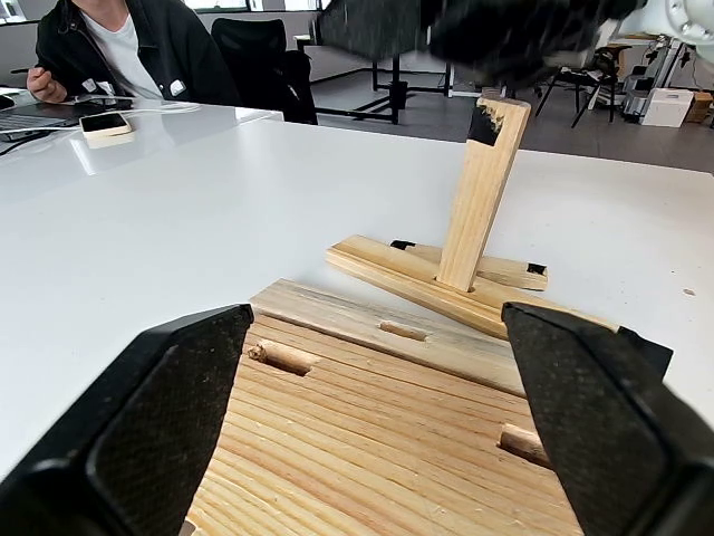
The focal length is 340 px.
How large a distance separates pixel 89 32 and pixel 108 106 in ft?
0.88

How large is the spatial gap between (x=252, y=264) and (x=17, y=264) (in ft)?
0.73

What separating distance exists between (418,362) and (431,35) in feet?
0.51

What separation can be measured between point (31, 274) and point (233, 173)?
261 millimetres

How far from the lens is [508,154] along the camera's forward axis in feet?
0.60

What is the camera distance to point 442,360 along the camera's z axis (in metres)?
0.19

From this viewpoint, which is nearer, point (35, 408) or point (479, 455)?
point (479, 455)

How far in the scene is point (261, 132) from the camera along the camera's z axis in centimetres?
64.5

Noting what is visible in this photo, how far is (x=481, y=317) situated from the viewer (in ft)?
0.76

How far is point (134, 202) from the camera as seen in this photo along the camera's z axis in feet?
1.36

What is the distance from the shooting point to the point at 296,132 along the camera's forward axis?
0.64 m

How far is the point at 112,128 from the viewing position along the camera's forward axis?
63.0 cm

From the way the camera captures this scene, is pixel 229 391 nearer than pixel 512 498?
Yes

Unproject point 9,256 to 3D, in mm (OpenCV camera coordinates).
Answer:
(-347, -33, 324)

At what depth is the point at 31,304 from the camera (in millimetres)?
269

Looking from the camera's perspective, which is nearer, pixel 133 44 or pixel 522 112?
pixel 522 112

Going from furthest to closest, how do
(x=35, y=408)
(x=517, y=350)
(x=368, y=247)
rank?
(x=368, y=247) > (x=35, y=408) > (x=517, y=350)

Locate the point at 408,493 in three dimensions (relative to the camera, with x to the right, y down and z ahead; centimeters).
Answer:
(1.7, 8.3, 13.9)

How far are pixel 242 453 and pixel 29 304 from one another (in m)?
0.25

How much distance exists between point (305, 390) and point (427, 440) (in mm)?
66

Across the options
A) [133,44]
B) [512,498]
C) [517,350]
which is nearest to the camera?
[517,350]

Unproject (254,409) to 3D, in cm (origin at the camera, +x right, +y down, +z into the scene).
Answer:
(-5.6, 5.9, 16.8)

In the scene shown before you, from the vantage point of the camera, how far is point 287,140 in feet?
1.99
